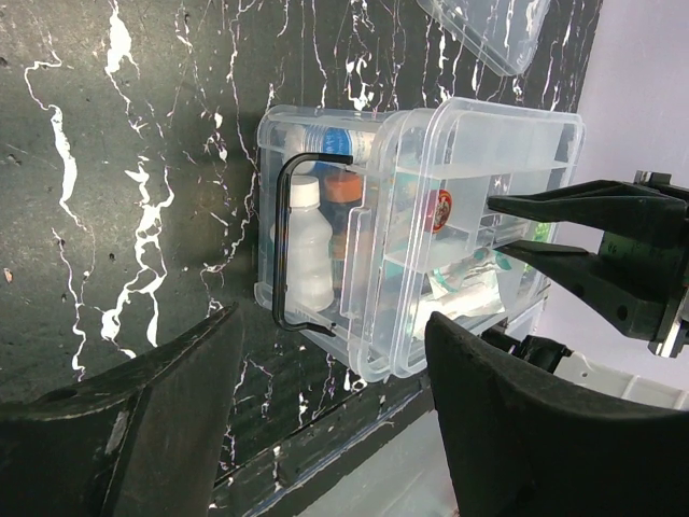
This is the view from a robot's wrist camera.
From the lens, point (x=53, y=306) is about 9.3 in away.
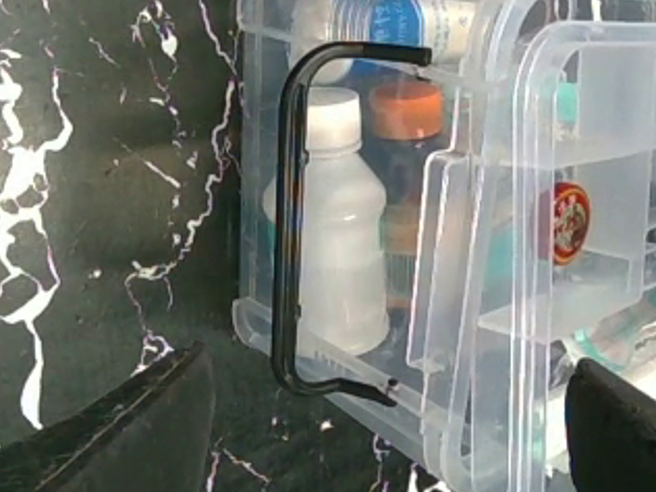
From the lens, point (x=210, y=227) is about 12.3 in away.
